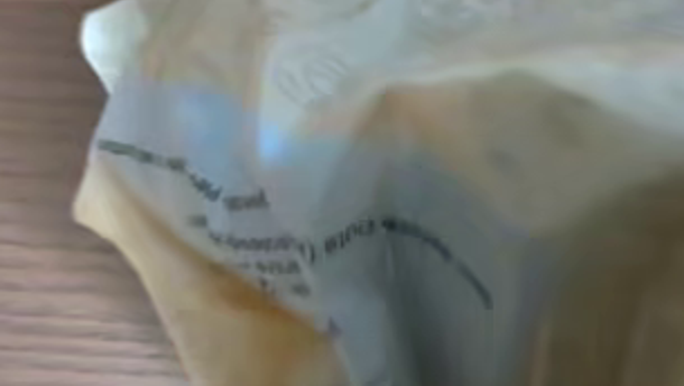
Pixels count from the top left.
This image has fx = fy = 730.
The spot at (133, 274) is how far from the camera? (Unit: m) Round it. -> The spot at (133, 274) sits about 0.13 meters away.
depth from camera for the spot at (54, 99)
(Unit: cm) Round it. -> The spot at (54, 99) sits about 13 centimeters away.
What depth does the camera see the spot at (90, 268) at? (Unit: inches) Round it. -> It's 5 inches away.
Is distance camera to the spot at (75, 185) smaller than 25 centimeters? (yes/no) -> Yes
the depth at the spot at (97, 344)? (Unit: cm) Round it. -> Roughly 14 centimeters from the viewpoint.
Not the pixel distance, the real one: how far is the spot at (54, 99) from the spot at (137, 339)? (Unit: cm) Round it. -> I'd say 4 centimeters.
